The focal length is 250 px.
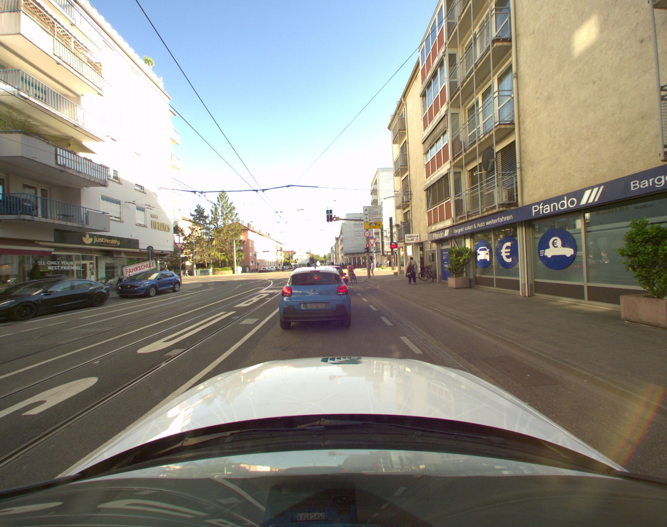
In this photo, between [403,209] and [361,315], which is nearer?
[361,315]

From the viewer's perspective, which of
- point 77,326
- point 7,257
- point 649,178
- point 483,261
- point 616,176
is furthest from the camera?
point 7,257

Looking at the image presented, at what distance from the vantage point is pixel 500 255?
9.55m

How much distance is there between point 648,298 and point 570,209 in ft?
8.77

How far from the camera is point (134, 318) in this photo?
7823mm

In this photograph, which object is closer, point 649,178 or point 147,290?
point 649,178

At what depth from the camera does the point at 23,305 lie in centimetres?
906

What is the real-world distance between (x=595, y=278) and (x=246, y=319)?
917 centimetres

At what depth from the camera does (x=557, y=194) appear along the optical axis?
703 cm

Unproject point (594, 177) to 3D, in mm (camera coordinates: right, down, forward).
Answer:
(6224, -2019, 6065)

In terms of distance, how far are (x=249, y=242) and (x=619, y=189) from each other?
72.6m

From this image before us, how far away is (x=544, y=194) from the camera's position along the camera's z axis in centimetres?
747

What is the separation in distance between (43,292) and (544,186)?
64.3ft

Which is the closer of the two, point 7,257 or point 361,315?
point 361,315

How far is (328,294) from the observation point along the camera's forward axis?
5.75m

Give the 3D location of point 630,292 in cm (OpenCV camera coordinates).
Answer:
(579, 60, 493)

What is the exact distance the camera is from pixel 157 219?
22033mm

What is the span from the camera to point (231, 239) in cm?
6137

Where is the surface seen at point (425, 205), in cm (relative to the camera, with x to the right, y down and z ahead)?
(511, -324, 1456)

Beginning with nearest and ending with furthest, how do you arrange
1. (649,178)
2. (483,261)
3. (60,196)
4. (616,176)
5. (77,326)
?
(649,178) < (616,176) < (77,326) < (483,261) < (60,196)

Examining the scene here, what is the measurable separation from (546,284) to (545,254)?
0.89 meters

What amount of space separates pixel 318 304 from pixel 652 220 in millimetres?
7012

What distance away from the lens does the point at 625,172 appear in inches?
215
